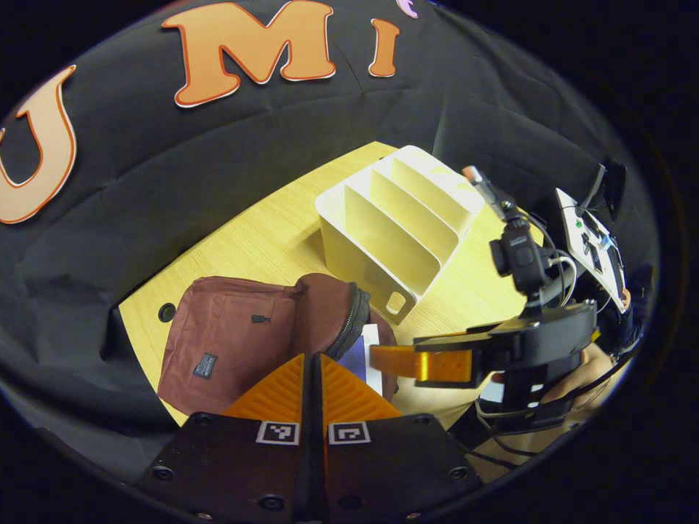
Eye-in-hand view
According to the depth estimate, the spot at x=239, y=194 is 54.0 centimeters from the camera.
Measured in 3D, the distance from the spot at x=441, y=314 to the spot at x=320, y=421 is 46.4 centimeters.
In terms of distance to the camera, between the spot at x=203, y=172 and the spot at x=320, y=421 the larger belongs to the spot at x=203, y=172.
